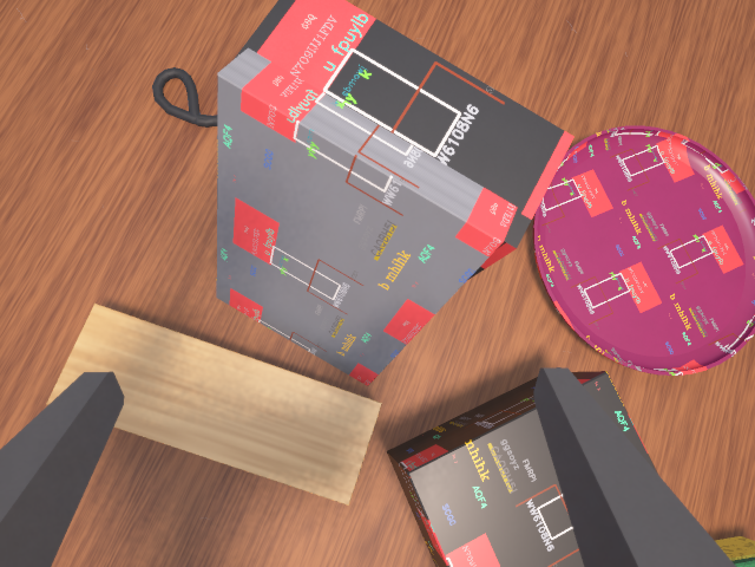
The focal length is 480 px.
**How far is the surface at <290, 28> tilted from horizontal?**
0°

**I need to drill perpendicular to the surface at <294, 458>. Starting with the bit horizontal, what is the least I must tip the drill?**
90°

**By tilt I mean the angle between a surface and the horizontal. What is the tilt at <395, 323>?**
70°

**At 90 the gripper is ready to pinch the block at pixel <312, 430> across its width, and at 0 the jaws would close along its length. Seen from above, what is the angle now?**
19°

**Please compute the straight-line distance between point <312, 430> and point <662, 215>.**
276 mm

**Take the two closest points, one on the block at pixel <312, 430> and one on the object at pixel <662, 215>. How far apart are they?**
126 mm

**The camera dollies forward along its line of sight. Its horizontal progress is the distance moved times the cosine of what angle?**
77°

